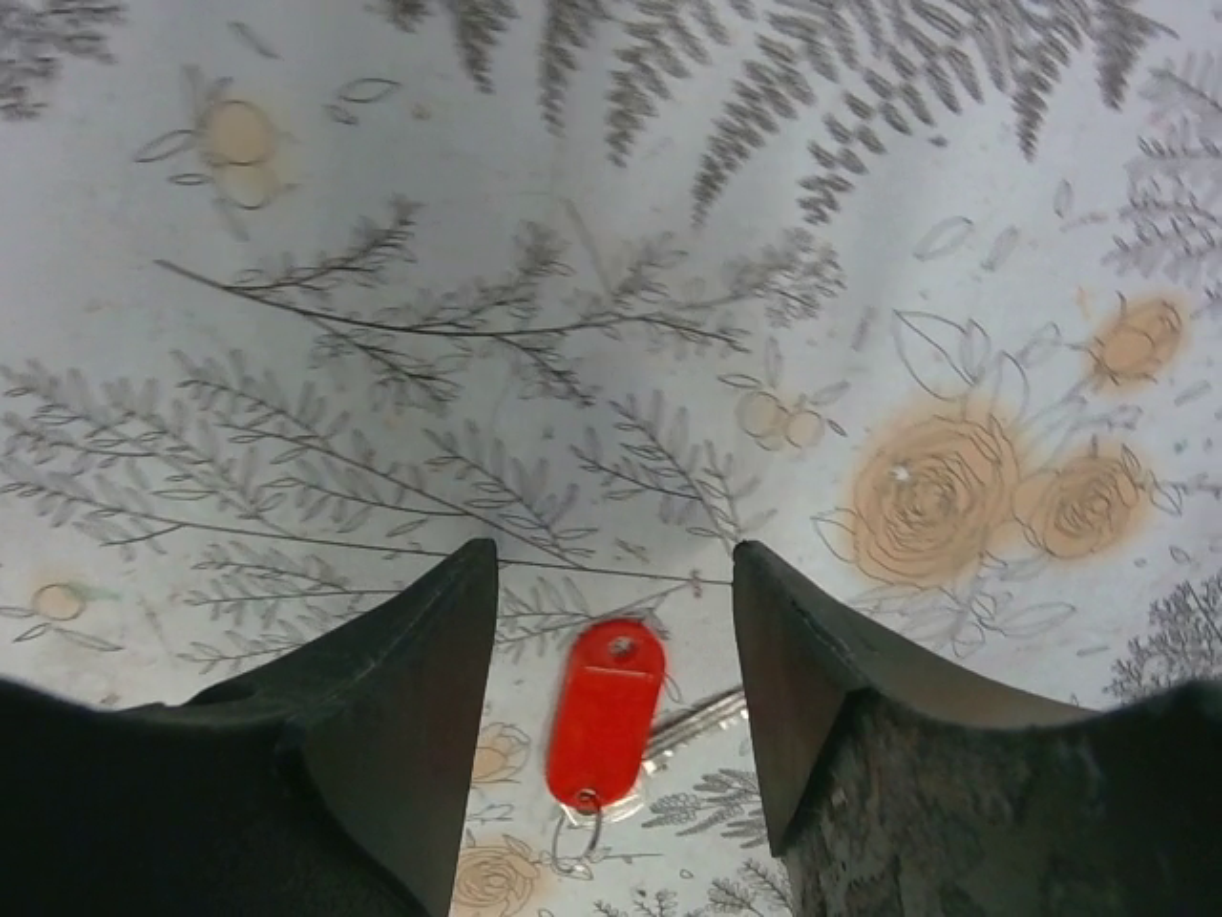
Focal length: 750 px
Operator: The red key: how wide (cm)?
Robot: Roughly 2.3 cm
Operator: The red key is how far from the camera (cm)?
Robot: Roughly 16.4 cm
